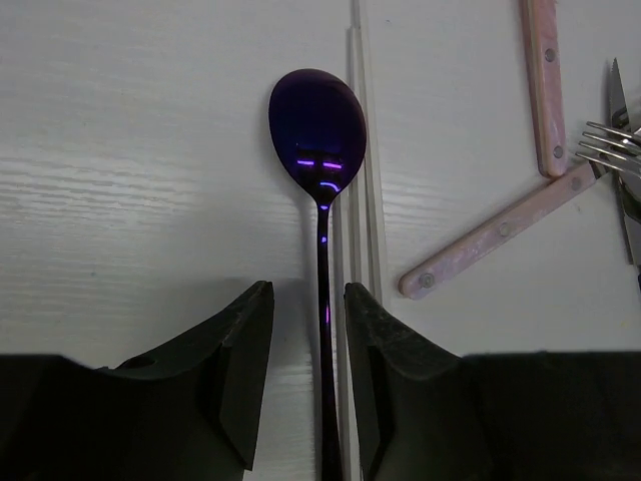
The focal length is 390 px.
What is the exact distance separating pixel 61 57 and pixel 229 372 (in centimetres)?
12.4

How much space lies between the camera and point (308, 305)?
0.163m

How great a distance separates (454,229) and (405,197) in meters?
0.029

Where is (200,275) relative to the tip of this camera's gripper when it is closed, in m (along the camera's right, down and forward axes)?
(-0.041, -0.005, 0.001)

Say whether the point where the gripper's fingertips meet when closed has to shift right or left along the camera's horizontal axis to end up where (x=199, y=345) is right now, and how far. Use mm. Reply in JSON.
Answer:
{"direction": "left", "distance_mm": 21}

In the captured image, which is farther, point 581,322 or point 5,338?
point 581,322

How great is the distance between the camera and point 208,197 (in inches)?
5.87

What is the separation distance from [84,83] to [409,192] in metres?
0.131

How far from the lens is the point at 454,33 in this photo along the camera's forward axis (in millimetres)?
175

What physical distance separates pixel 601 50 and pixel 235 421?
0.797 feet

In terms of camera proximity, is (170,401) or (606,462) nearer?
(606,462)

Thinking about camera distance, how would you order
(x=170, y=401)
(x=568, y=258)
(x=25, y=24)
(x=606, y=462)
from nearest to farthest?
(x=606, y=462), (x=170, y=401), (x=25, y=24), (x=568, y=258)

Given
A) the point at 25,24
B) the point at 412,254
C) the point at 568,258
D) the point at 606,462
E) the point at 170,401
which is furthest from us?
the point at 568,258

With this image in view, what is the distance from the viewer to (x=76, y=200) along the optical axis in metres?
0.136

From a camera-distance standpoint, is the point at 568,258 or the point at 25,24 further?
the point at 568,258

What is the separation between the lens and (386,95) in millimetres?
168

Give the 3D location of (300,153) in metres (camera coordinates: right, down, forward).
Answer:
(-0.008, -0.034, 0.145)

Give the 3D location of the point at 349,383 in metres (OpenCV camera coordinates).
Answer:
(0.011, 0.060, 0.171)

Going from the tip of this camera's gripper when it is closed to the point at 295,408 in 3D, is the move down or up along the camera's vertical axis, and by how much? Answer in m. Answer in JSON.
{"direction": "down", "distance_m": 0.052}

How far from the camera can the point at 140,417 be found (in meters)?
0.050

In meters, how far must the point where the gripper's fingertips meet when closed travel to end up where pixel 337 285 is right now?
0.021

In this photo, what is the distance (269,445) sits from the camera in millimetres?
163

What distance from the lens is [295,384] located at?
0.164 m

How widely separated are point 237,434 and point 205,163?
9.7cm

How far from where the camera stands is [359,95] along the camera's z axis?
6.47 inches

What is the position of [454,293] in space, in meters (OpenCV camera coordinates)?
(0.062, 0.022, 0.185)

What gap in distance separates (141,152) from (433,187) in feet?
0.398
